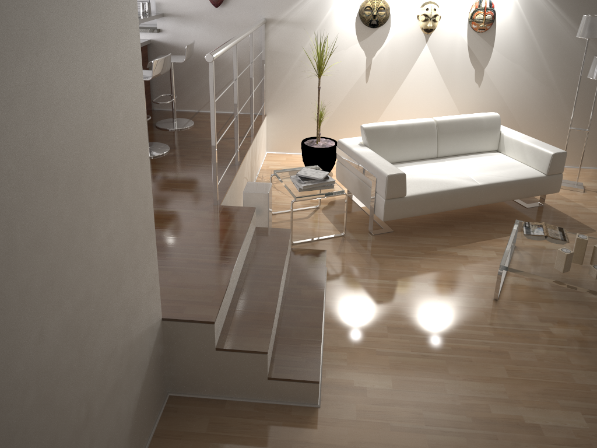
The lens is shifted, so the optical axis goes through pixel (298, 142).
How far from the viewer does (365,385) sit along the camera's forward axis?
2.62 meters

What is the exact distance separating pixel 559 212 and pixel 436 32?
6.89ft

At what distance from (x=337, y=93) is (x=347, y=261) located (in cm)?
230

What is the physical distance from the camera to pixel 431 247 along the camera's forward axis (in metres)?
3.93

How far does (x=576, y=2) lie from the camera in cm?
506

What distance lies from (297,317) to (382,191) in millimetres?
1323

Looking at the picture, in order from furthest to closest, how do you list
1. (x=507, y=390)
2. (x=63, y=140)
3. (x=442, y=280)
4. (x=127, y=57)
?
(x=442, y=280) → (x=507, y=390) → (x=127, y=57) → (x=63, y=140)

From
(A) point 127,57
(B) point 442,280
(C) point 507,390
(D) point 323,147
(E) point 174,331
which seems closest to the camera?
(A) point 127,57

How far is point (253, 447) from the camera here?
2.27 m

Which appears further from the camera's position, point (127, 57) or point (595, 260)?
point (595, 260)

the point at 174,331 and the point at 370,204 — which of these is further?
the point at 370,204

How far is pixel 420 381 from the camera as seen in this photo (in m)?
2.65

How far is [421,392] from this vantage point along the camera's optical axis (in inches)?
102

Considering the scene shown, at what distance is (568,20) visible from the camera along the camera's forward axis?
5118 mm

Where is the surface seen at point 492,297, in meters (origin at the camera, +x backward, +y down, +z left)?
(-3.35, 1.02, -1.28)

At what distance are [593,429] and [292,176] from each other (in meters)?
2.43

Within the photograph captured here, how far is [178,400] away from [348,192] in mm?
2655

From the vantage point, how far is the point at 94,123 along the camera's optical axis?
5.36ft

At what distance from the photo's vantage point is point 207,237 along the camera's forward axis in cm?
312

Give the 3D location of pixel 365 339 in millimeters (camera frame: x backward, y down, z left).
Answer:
(-2942, 1138, -388)

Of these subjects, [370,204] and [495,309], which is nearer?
[495,309]

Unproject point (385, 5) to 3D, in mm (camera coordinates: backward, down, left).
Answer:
(-5180, -1387, -878)

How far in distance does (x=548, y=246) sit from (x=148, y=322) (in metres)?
2.69
